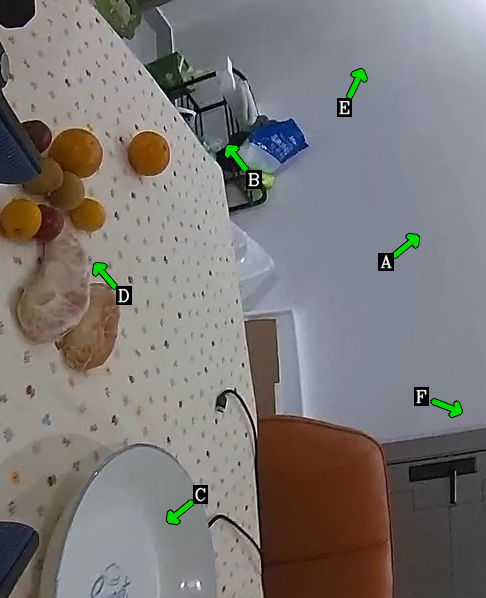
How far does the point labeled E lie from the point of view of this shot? Its depth is about 222 cm.
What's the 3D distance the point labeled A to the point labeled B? Approximately 83 cm.
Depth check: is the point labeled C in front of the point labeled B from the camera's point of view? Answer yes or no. Yes.
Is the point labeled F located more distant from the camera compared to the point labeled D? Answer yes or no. Yes.
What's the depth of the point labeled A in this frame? Depth: 191 cm.
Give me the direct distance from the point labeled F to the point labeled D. Straight line: 158 cm.
